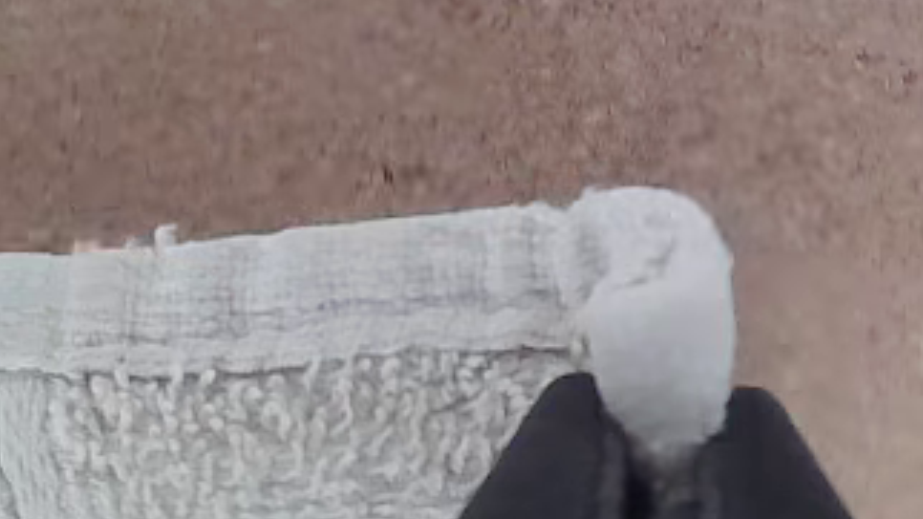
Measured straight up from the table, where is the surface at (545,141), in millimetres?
0 mm
